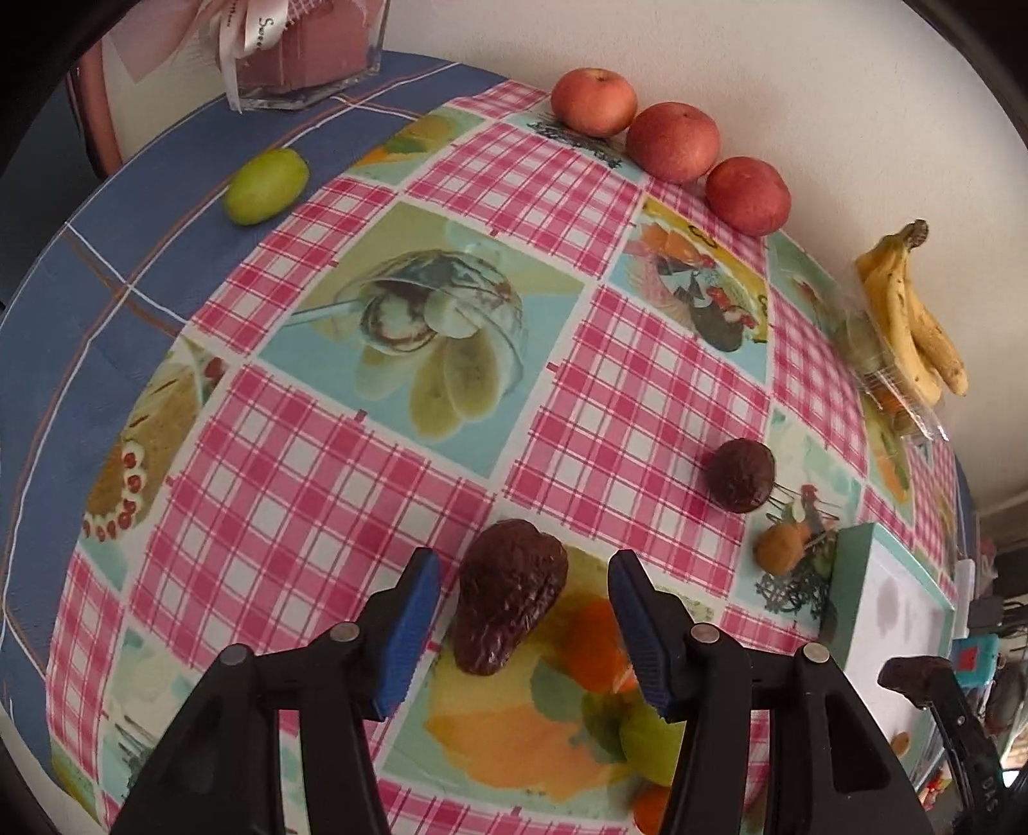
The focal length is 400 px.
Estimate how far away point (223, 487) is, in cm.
12.1
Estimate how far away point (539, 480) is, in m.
0.155
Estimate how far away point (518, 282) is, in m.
0.179
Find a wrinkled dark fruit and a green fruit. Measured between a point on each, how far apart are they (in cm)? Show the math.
Wrinkled dark fruit: at (515, 566), depth ≈ 12.1 cm
Green fruit: at (265, 187), depth ≈ 13.5 cm
Difference in the image plane ≈ 21.4 cm
Depth difference = 13.5 − 12.1 = 1.4 cm
Distance = √(difference in the image plane² + depth difference²) = √(21.4² + 1.4²) = 21.4 cm
